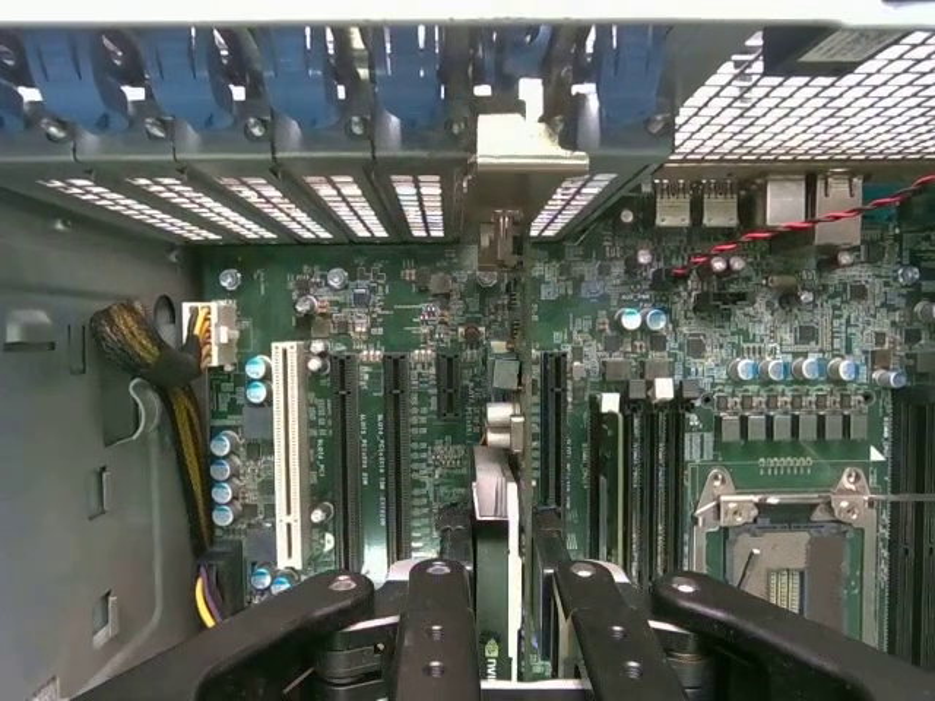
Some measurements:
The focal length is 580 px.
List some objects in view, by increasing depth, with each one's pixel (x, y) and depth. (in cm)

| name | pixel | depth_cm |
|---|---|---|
| blue plastic clip | [73, 72] | 10.2 |
| blue plastic clip | [184, 67] | 10.2 |
| blue plastic clip | [628, 62] | 10.4 |
| blue plastic clip | [300, 83] | 10.5 |
| blue plastic clip | [408, 82] | 10.7 |
| blue plastic clip | [525, 48] | 10.9 |
| black yellow cable bundle | [124, 332] | 15.9 |
| white PCI slot | [291, 456] | 21.6 |
| blue silver capacitor | [259, 392] | 22.0 |
| blue silver capacitor | [257, 367] | 22.0 |
| black PCI express slot | [395, 365] | 22.0 |
| blue silver capacitor | [222, 469] | 22.0 |
| black PCI express slot | [449, 387] | 22.1 |
| blue silver capacitor | [225, 443] | 22.1 |
| black PCI express slot | [344, 373] | 22.1 |
| blue silver capacitor | [262, 574] | 22.3 |
| blue silver capacitor | [655, 319] | 22.3 |
| black PCI express slot | [554, 365] | 22.3 |
| black PCI express slot | [912, 530] | 23.3 |

